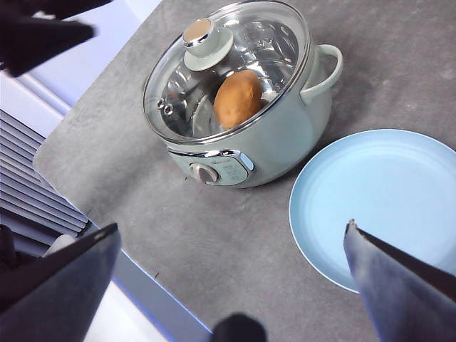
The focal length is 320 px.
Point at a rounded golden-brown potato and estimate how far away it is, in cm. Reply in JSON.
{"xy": [236, 103], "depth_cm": 43.0}
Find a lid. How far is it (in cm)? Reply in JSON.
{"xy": [260, 37], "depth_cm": 45.9}
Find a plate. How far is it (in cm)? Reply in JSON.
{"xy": [388, 179], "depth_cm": 38.7}
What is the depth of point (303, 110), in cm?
37.6
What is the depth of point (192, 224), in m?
0.49
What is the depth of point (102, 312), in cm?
48.1
